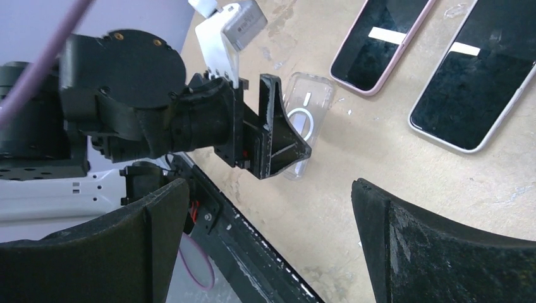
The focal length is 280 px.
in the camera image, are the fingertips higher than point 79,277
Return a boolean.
True.
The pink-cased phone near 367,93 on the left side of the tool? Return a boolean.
False
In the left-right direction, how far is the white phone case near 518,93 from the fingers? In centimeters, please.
Right by 21.7 cm.
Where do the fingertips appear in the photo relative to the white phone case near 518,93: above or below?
Below.
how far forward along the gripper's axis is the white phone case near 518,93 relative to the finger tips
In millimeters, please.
110 mm.
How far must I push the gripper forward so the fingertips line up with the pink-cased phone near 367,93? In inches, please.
7.2 in.
